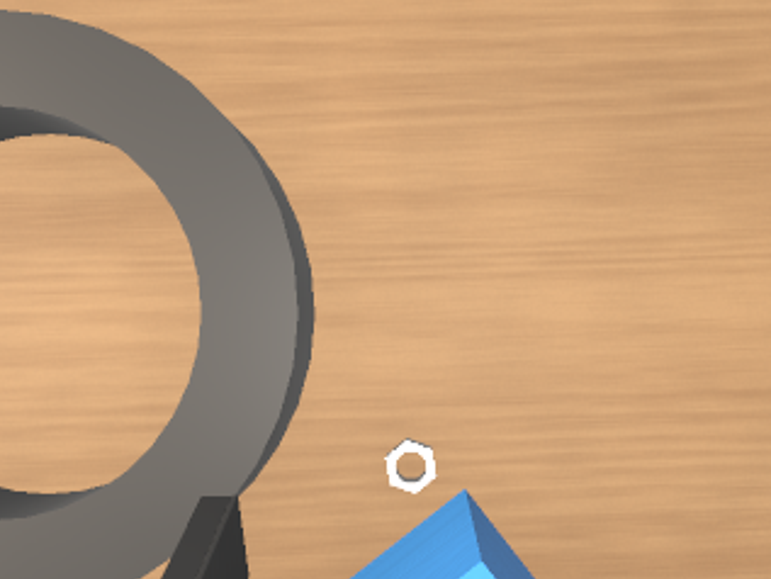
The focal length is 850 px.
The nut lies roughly 4 cm from the fingertips.
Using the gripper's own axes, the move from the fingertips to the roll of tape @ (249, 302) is 5 cm left, 3 cm up and 2 cm forward.
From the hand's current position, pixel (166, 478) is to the left.
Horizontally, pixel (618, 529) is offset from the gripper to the right.
